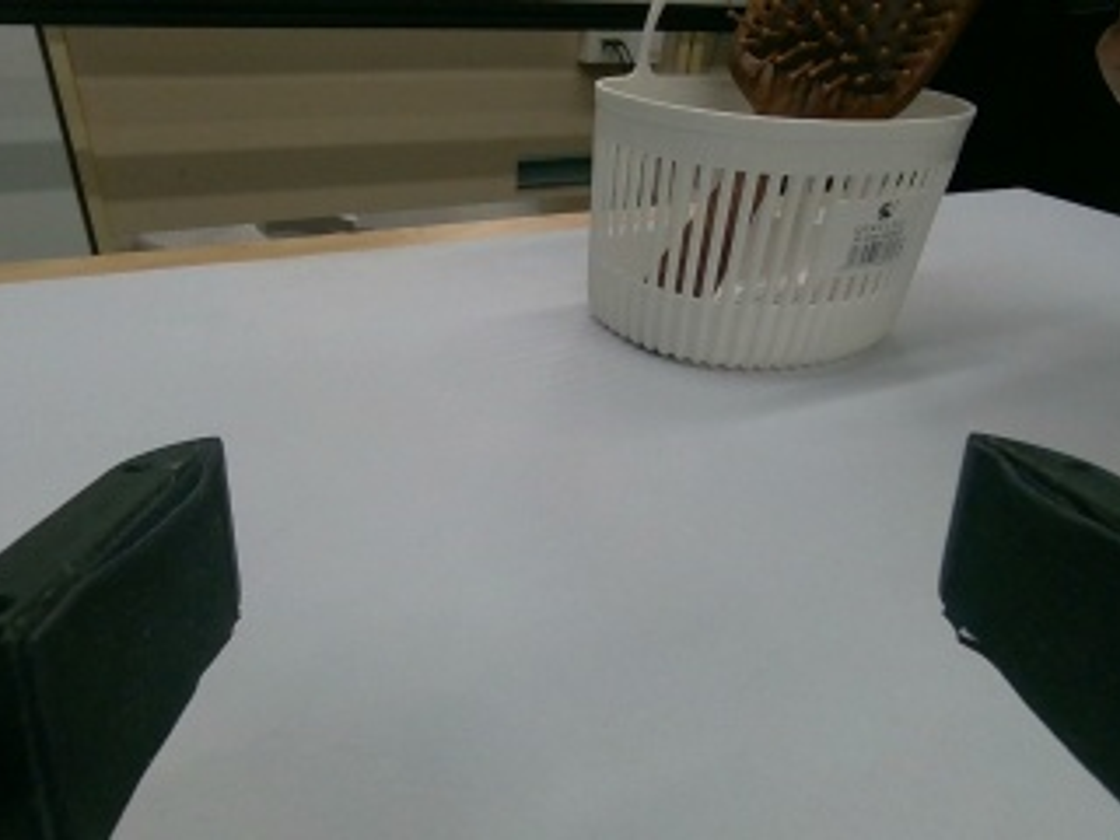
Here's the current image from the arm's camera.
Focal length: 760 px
<question>What would you say the width of the basket is?
A. 5 inches
B. 1 inch
C. 3 inches
D. 2 inches</question>
<answer>A.</answer>
<question>How far does the camera sit from the wooden hairbrush @ <834, 61>?
A. 22 inches
B. 12 inches
C. 6 inches
D. 3 inches</question>
<answer>B.</answer>
